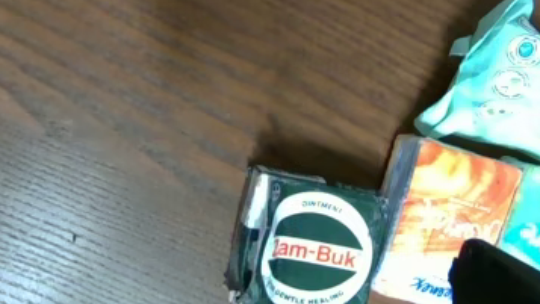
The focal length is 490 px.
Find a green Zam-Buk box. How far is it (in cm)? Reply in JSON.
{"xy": [312, 224], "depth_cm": 21.5}
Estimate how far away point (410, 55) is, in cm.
24.5
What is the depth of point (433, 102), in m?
0.25
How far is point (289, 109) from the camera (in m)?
0.24
